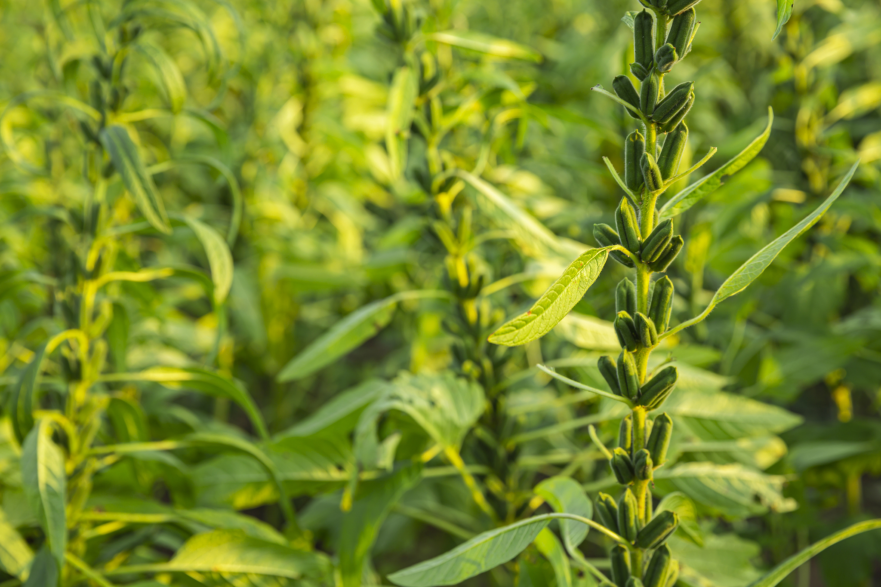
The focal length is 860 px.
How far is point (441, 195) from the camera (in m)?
0.616
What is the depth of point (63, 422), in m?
0.562
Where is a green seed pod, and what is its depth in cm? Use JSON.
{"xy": [633, 160], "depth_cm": 37.8}
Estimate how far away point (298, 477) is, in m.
0.620
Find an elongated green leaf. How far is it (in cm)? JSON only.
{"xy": [775, 247], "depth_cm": 36.2}
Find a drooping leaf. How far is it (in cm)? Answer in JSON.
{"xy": [46, 486], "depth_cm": 49.5}
